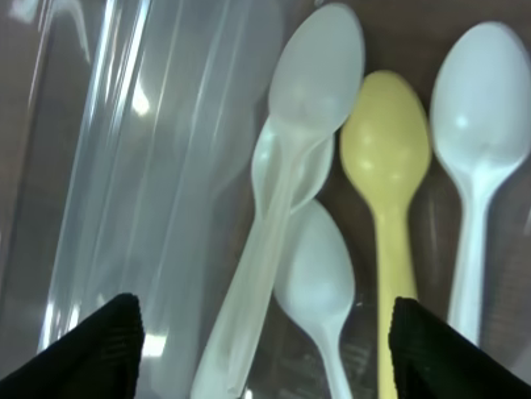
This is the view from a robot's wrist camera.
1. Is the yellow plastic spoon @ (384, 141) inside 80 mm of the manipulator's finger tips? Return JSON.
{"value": false}
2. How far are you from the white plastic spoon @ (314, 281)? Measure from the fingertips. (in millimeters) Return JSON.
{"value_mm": 96}
